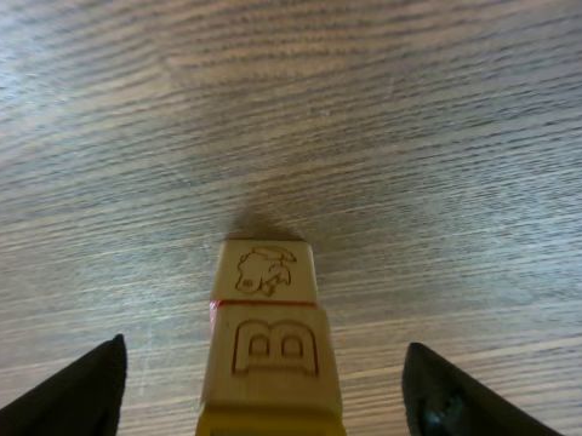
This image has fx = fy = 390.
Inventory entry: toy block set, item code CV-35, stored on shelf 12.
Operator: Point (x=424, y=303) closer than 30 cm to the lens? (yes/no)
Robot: yes
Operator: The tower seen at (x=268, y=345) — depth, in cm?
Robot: 9.4 cm
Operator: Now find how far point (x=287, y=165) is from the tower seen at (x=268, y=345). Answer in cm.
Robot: 5.3 cm
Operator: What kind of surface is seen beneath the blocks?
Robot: A brown wood-grain surface
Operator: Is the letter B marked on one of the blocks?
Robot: Yes, one of the blocks has a letter B on it.
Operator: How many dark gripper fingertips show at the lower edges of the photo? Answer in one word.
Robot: Two
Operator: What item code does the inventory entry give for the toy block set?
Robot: The item code for the toy block set is CV-35.
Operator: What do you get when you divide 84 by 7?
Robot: It is 12
